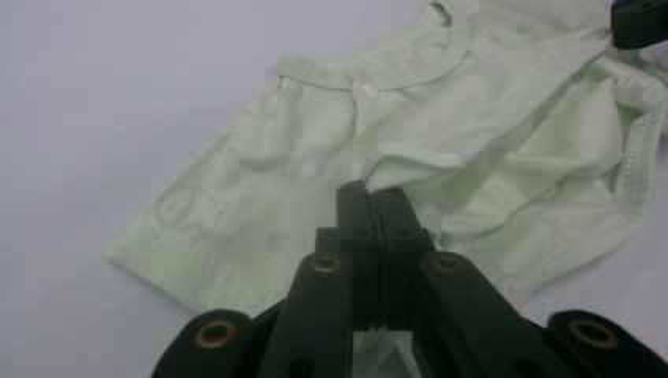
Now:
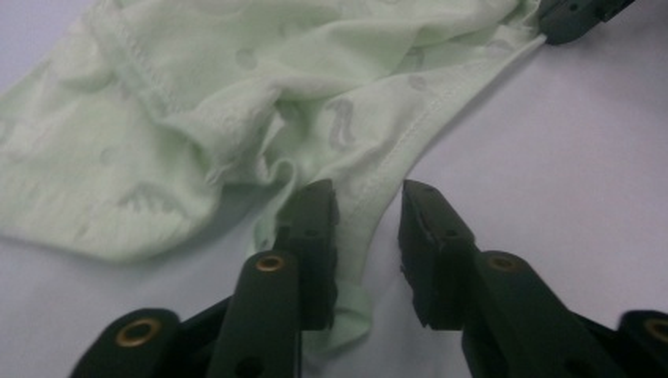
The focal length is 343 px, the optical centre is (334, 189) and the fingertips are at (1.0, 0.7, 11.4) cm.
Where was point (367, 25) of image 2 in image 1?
[525, 159]
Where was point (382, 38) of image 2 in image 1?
[534, 173]
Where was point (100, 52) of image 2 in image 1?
[273, 135]
